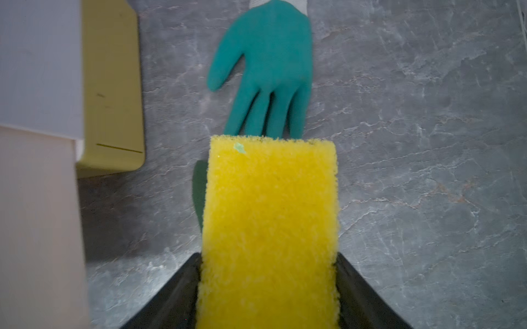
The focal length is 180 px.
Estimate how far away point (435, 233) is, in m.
0.201
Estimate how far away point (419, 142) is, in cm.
20.9
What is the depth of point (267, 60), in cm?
20.3
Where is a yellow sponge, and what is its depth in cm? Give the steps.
Pixel: (271, 223)
Opposite edges: (202, 232), (337, 232)
Size in the image = 337 - 202 = 135 px
Physical size ≈ 5.8 cm
Depth = focal length · physical size / size in the image = 180 · 5.8 / 135 = 7.7 cm
